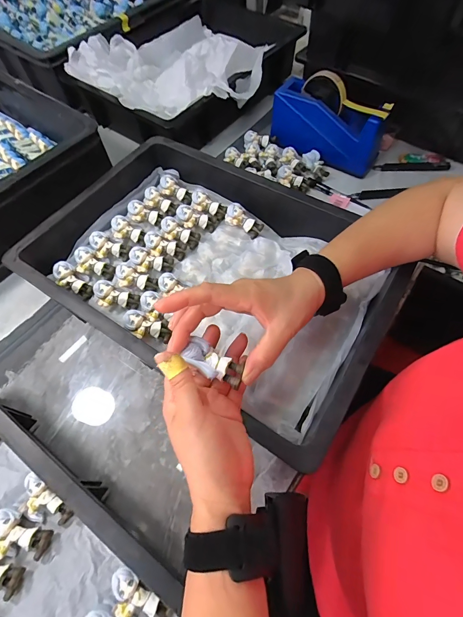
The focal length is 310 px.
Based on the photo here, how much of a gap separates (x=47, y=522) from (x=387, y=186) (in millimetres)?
654

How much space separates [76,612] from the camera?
29.7 centimetres

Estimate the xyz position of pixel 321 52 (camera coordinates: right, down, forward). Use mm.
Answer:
(145, -414, 508)

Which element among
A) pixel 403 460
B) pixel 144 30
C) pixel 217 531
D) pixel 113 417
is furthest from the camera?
pixel 144 30

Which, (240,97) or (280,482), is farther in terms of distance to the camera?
(240,97)

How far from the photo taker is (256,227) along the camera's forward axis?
47.9 centimetres

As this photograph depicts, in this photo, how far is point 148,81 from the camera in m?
0.635

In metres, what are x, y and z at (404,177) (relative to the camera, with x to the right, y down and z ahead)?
(0.291, -0.219, 0.523)

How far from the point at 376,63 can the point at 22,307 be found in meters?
0.641

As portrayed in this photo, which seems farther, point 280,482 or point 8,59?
point 8,59

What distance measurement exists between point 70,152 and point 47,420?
1.281 ft

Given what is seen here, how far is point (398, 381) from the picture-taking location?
0.282m

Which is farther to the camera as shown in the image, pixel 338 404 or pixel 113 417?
pixel 113 417

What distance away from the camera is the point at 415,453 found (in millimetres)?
239

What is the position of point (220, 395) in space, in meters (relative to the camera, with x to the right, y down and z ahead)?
(-0.009, 0.079, 0.283)

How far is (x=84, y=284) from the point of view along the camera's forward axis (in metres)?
0.444

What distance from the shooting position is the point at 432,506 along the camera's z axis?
0.693 ft

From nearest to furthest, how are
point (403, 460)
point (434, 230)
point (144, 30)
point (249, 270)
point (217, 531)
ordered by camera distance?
1. point (217, 531)
2. point (403, 460)
3. point (434, 230)
4. point (249, 270)
5. point (144, 30)

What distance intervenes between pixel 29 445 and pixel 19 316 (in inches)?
9.63

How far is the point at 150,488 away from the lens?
35.0 cm

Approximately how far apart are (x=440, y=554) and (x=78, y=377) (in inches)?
16.07

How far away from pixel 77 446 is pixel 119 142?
1.962 ft

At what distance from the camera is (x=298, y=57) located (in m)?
0.558
